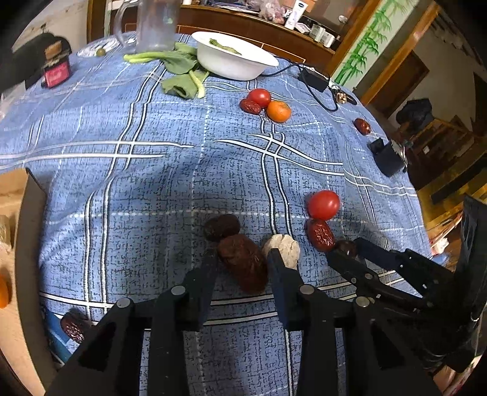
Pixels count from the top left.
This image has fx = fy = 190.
To nest the wrinkled red date at <320, 235> onto the big brown date at <242, 257>, which horizontal direction must the wrinkled red date at <320, 235> move as the camera sees it: left or right? Left.
Which way, right or left, would the big brown date at <242, 257> travel in the picture if someone kicked it straight away from the wrinkled red date at <320, 235>? Left.
